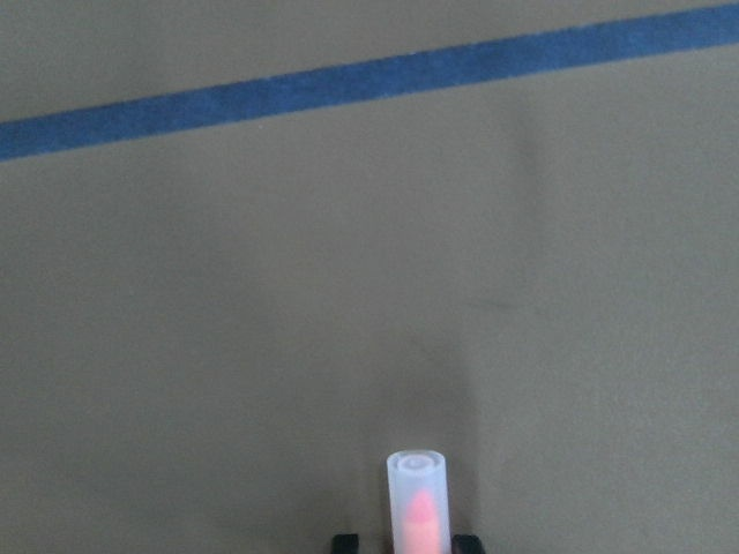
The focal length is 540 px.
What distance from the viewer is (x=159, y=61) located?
145mm

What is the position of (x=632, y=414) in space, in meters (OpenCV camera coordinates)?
(0.073, 0.038, 0.150)

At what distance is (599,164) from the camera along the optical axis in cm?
14.3

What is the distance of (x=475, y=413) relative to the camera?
15.2 cm

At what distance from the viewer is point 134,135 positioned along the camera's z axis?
14.8 centimetres

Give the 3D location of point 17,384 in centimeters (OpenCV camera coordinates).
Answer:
(-10.3, 3.1, 15.7)

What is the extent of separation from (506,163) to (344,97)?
0.047 meters

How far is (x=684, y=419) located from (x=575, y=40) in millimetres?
108

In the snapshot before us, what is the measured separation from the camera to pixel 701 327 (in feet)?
0.482

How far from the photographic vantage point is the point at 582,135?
143 millimetres

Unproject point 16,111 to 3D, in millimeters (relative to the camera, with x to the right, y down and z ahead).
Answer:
(-98, -47, 148)

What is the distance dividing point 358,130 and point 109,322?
89 millimetres

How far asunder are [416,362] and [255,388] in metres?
0.046

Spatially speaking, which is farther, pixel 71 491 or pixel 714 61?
pixel 71 491

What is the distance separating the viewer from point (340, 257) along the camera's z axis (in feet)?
0.489

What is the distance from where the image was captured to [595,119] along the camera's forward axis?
5.60 inches

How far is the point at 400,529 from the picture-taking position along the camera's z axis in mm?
147

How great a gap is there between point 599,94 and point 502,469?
106 mm

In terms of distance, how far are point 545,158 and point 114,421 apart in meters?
0.143
